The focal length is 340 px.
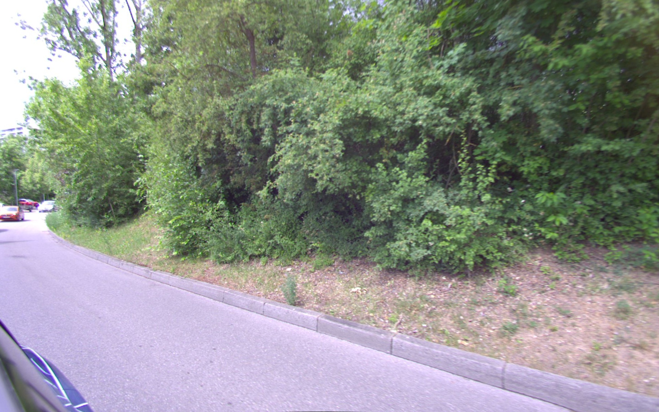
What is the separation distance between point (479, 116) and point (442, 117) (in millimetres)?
405

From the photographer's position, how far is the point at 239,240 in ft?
21.9

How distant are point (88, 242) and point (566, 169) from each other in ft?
48.1

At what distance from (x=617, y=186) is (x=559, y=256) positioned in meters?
0.97

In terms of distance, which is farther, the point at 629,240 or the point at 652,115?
the point at 629,240

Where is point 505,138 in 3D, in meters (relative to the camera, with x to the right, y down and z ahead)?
(2.17, -0.77, 4.11)

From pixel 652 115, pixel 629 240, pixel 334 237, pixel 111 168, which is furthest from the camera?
pixel 111 168

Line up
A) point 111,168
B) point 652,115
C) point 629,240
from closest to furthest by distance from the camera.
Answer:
point 652,115, point 629,240, point 111,168

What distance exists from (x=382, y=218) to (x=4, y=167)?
72350 millimetres

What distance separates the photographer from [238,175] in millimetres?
7070

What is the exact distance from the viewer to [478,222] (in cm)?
394

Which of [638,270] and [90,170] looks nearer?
[638,270]

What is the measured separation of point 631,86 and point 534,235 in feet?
5.77

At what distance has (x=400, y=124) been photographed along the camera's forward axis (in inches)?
188

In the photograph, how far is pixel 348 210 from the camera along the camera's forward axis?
615 centimetres

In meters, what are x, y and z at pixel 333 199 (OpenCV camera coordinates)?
(0.16, -0.09, 6.26)

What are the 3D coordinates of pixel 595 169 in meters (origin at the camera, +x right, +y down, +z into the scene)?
(3.03, -0.39, 3.82)

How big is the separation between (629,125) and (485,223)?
166cm

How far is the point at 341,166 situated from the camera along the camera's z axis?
4.30 metres

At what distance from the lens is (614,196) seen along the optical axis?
3790 millimetres

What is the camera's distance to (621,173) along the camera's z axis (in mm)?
3618

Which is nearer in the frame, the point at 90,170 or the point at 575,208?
the point at 575,208

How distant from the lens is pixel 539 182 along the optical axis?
436 cm
